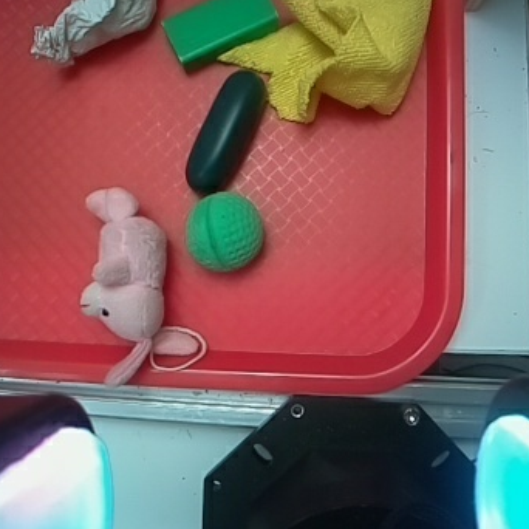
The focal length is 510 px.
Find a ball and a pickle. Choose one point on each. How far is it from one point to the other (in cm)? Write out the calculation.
Ball: pixel (225, 231), depth ≈ 25.9 cm
Pickle: pixel (226, 129), depth ≈ 27.8 cm
Offset in the image plane ≈ 5.6 cm
Depth offset = 27.8 - 25.9 = 1.9 cm
Total distance = √(offset in the image plane² + depth offset²) = √(5.6² + 1.9²) = 5.9 cm
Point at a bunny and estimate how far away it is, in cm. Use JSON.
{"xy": [127, 274], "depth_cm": 25.6}
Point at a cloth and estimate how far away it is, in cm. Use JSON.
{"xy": [347, 42], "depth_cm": 24.4}
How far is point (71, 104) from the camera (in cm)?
30.1
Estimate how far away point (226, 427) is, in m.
0.28
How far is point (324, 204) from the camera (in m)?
0.29
